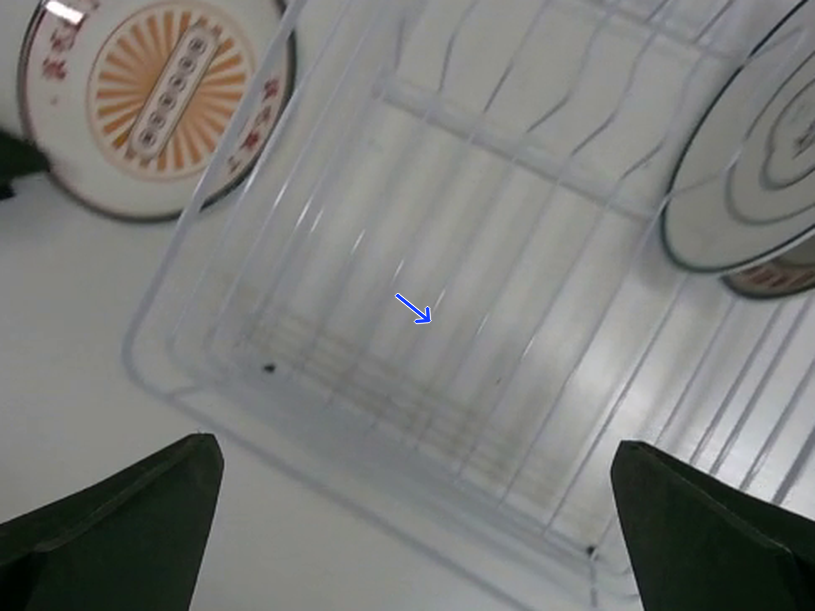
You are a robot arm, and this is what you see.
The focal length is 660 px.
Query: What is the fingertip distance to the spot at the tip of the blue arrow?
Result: The spot at the tip of the blue arrow is 271 millimetres away.
